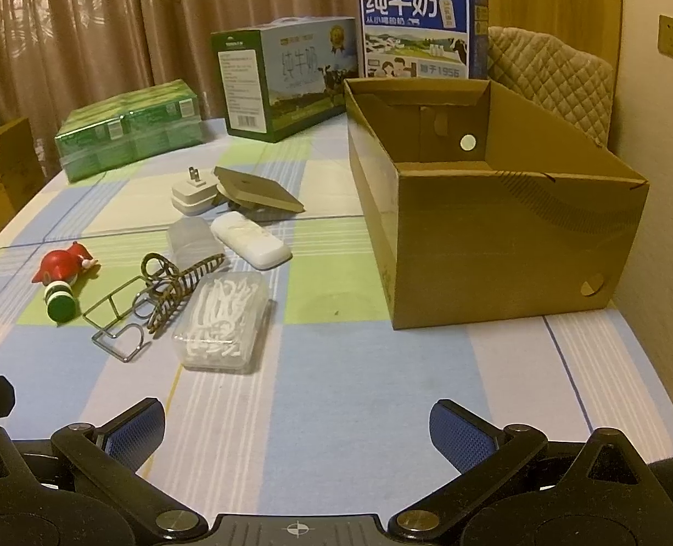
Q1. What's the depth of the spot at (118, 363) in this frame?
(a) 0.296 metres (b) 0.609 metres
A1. (a) 0.296 metres

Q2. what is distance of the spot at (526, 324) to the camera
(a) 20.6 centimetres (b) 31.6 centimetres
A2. (b) 31.6 centimetres

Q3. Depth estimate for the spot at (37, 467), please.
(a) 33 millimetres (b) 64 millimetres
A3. (b) 64 millimetres

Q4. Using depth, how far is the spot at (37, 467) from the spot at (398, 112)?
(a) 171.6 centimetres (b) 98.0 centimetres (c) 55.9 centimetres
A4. (c) 55.9 centimetres

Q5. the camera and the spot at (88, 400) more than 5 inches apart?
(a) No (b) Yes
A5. (b) Yes

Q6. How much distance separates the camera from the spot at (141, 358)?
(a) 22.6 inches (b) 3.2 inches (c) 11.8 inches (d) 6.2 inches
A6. (c) 11.8 inches

